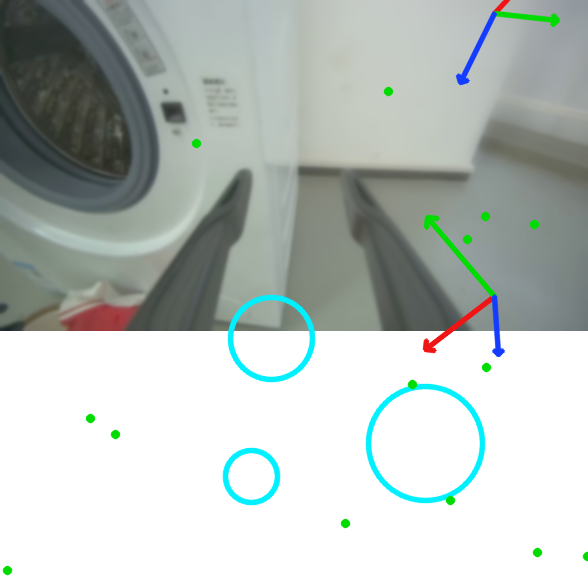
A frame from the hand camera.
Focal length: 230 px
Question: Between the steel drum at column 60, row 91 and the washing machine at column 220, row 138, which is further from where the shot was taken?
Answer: The steel drum

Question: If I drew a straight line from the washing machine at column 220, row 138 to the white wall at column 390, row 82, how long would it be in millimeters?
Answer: 705 millimetres

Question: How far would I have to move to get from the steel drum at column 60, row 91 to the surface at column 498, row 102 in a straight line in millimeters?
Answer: 1805 millimetres

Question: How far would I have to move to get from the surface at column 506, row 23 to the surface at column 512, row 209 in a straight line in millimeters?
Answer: 608 millimetres

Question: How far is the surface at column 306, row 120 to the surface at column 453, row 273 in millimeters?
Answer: 652 millimetres

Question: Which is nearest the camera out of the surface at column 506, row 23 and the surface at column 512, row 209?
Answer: The surface at column 506, row 23

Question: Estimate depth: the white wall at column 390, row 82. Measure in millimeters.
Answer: 763 millimetres

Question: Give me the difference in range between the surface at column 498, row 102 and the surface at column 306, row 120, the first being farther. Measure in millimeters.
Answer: 329 millimetres

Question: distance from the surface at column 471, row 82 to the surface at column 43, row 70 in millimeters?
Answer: 1163 millimetres

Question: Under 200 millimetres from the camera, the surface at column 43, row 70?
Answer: No

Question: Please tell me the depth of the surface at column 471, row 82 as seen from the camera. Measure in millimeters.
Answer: 734 millimetres

